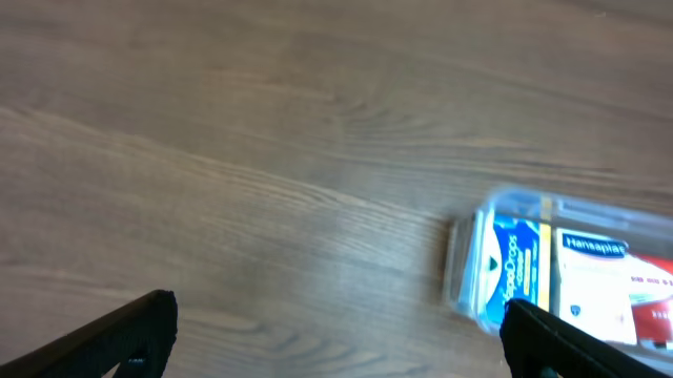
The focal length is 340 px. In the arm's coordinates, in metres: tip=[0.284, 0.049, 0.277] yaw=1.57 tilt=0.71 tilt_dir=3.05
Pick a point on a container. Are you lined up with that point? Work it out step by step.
Container: pixel (573, 253)
Spot straight below the gripper: (315, 287)
Offset right in the picture ≈ 0.268 m
Offset up in the picture ≈ 0.036 m
Picture right, in the arm's axes = (cos(yaw), sin(yaw)) = (cos(1.57), sin(1.57)) = (0.001, 1.000)
Picture up, in the arm's axes = (-sin(yaw), cos(yaw)) = (-1.000, 0.001)
Move = offset right · picture right + offset up · picture up = 0.268 · (0.001, 1.000) + 0.036 · (-1.000, 0.001) = (-0.036, 0.268) m
Target = tip + move = (0.284, 0.049) + (-0.036, 0.268) = (0.248, 0.317) m
Length of the move = √((-0.036)² + 0.268²) = 0.270 m
Lined up (within 0.02 m)? 0.270 ≥ 0.02, so no
